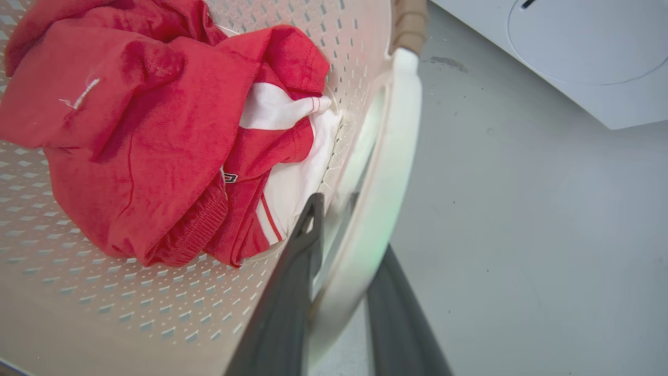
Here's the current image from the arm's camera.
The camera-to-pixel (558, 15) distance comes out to 21.0cm.
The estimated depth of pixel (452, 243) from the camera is 29.4cm.
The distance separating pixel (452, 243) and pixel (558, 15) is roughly 23.5cm.
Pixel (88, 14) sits 19.5cm from the camera.
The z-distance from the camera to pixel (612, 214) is 28.6cm.
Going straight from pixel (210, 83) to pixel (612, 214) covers 44.6cm.
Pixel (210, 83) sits 19.3cm from the camera.
